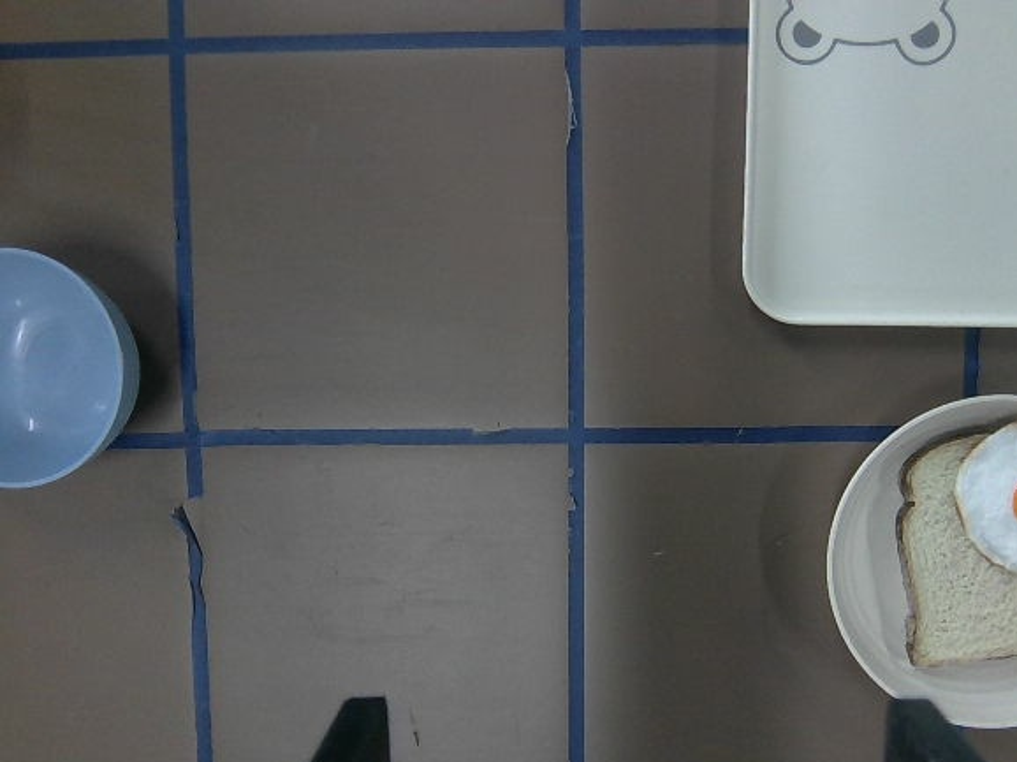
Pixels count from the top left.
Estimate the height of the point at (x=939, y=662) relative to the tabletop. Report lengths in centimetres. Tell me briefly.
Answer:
It's 2.0 cm up.
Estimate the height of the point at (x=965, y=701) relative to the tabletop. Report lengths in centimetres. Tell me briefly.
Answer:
Its height is 1.7 cm.
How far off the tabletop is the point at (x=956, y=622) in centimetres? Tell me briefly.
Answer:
Its height is 2.0 cm.
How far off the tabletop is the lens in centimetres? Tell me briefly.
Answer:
It's 50.0 cm up.
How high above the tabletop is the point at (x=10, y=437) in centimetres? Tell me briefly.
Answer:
Its height is 1.5 cm.
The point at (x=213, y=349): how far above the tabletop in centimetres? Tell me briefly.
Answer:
It's 0.0 cm up.
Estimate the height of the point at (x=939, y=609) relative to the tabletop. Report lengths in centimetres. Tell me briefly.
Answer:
Its height is 2.0 cm.
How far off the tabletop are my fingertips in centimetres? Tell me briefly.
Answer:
The tips are 34.4 cm up.
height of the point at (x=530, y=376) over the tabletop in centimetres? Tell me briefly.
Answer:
It's 0.0 cm up.
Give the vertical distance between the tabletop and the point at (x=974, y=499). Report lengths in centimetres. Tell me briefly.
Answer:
Its height is 2.4 cm.
